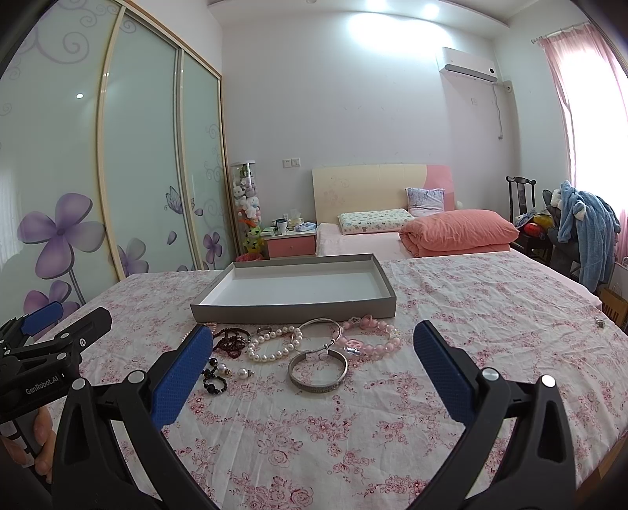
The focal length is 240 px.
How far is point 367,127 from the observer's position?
2.17 meters

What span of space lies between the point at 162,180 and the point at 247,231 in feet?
3.63

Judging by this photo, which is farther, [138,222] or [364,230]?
[364,230]

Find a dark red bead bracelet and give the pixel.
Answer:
(232, 341)

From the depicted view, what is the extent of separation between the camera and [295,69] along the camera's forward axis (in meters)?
2.00

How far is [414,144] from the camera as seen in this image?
86.39 inches

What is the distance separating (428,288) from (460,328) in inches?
5.05

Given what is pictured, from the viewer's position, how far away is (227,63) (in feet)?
6.42

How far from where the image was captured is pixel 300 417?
0.19m

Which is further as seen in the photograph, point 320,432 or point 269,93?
point 269,93

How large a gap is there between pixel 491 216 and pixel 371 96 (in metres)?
1.72

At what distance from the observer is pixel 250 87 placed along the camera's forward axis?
2063 millimetres

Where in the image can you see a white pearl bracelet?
(275,347)

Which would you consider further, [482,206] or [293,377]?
[482,206]

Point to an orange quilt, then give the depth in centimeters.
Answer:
(459, 232), 116.9 centimeters

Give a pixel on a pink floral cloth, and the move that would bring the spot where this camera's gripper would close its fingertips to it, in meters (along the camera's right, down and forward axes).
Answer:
[491, 314], offset (0.275, 0.056, 0.165)

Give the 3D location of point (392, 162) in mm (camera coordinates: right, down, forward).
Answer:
(810, -944, 2266)

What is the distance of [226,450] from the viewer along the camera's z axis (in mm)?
152

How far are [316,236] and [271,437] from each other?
198.6cm

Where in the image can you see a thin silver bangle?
[318, 334]

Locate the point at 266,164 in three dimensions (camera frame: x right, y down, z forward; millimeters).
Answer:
(-477, -917, 2318)

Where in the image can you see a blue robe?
(589, 232)

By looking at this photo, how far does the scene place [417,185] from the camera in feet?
7.35
